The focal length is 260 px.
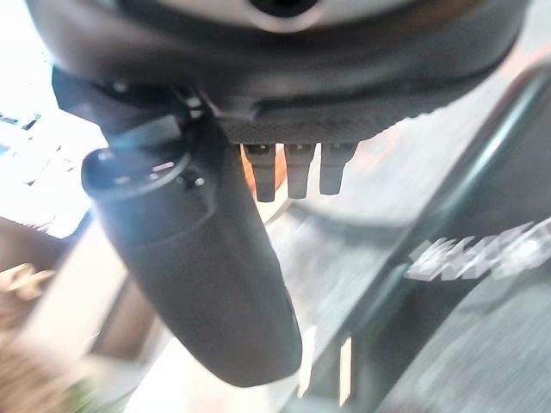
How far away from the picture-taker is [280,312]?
3.76 inches

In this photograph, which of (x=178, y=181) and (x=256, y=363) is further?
(x=256, y=363)

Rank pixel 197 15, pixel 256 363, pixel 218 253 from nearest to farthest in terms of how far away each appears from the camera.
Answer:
1. pixel 197 15
2. pixel 218 253
3. pixel 256 363

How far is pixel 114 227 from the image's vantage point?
0.194 feet

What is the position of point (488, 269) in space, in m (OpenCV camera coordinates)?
(0.138, 0.037, 0.170)

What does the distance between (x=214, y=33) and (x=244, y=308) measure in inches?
2.83

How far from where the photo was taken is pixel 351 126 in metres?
0.061

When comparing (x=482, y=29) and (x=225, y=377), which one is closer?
(x=482, y=29)

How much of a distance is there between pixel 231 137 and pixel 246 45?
2.6 cm

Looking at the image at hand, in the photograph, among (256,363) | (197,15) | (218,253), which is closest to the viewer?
(197,15)

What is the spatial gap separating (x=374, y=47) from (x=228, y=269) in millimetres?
60

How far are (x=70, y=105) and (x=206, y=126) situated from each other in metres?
0.027

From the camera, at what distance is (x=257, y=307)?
85 mm

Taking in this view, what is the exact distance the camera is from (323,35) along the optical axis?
4.2cm

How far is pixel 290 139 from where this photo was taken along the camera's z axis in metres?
0.069

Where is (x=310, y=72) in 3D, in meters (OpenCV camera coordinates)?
(0.006, -0.025, 0.047)

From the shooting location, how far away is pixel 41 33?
42 millimetres

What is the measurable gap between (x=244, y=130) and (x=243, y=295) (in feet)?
0.159

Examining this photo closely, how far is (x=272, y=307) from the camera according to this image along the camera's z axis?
3.57 inches

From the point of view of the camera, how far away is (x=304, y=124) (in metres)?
0.060

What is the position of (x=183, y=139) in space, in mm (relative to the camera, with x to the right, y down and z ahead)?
(-21, -17, 58)

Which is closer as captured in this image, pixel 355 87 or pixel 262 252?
pixel 355 87

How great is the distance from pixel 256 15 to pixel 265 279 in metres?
0.068
